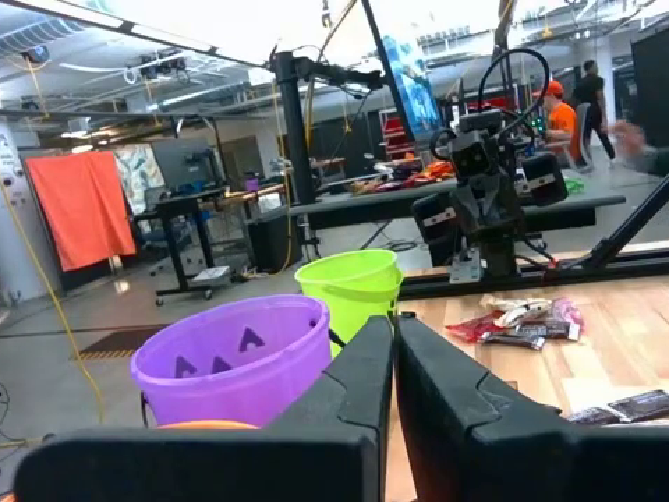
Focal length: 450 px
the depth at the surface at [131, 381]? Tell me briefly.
From the lens, the surface at [131, 381] is about 2.85m away.
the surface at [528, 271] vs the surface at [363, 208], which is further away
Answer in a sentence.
Of the surface at [528, 271] and the surface at [363, 208], the more distant from the viewpoint is the surface at [363, 208].
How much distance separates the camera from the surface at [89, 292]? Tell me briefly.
Measured from the camera, the surface at [89, 292] is 5.63m away.
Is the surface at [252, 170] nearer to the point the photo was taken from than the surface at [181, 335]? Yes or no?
no
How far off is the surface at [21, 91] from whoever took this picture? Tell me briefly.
The camera is separated from the surface at [21, 91] by 5.51m.
